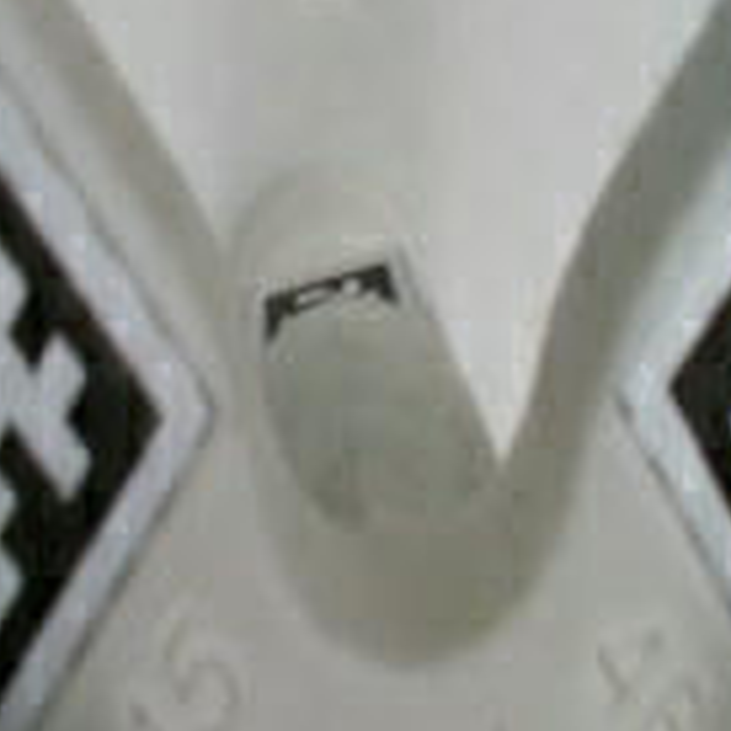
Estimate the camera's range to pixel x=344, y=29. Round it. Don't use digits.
Sixteen centimetres.
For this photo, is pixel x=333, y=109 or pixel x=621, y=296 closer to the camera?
Pixel x=621, y=296.
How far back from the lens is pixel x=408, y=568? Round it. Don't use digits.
Seven centimetres.
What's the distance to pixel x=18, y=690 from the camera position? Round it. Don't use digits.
Six centimetres.
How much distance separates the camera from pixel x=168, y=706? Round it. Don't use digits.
Six centimetres.
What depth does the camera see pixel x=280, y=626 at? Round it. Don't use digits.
Six centimetres.
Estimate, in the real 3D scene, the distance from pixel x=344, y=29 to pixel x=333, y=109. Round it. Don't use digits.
One centimetre.
